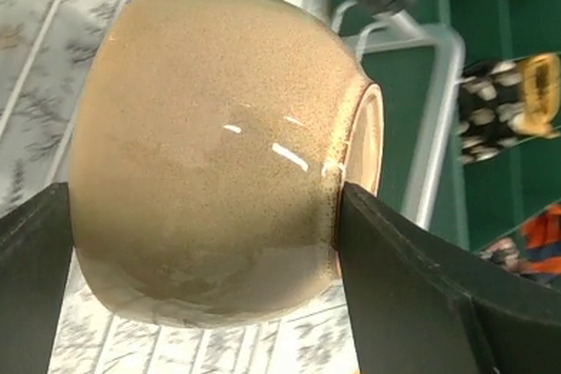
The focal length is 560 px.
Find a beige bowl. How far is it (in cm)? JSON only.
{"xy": [229, 117], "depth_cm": 13.7}
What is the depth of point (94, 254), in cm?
14.1
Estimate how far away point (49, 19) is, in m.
0.238
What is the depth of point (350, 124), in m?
0.146
